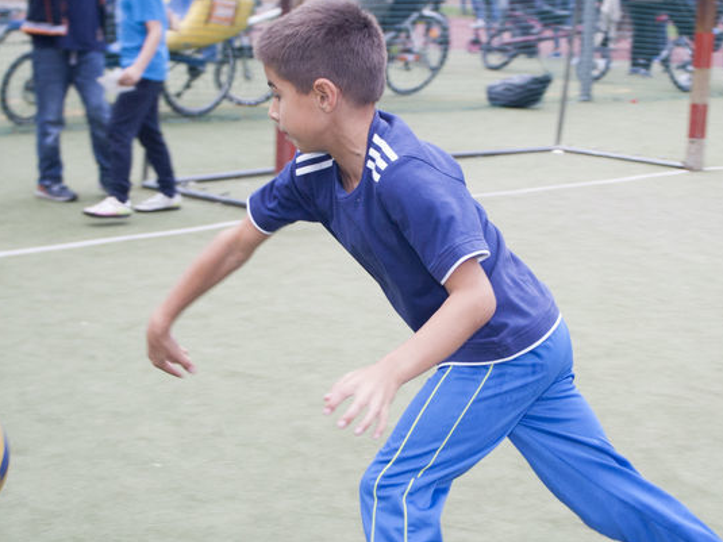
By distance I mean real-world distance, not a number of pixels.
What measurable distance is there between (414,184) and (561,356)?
0.54m

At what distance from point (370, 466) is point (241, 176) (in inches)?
275

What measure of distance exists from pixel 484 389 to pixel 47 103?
20.8 feet

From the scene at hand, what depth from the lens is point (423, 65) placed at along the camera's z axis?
15.2 meters

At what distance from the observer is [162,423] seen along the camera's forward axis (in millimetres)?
4917

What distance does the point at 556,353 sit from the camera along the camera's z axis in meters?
2.89

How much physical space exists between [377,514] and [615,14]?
48.2 ft

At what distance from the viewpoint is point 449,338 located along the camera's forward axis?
8.29 feet

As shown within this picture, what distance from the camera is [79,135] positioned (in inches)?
474

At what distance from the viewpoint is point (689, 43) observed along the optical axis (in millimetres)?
16757

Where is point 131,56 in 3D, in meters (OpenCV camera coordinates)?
(-1.42, -1.33, 8.88)

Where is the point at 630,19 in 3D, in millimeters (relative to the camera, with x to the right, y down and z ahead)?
(3283, -3066, 16947)

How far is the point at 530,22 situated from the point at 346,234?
47.0ft

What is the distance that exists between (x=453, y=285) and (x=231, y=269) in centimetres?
72

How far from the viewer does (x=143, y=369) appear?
18.2 feet

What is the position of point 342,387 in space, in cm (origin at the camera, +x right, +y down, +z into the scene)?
(-3, 20, 238)

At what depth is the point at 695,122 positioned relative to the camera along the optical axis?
10.7 m

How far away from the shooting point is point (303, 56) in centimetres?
272
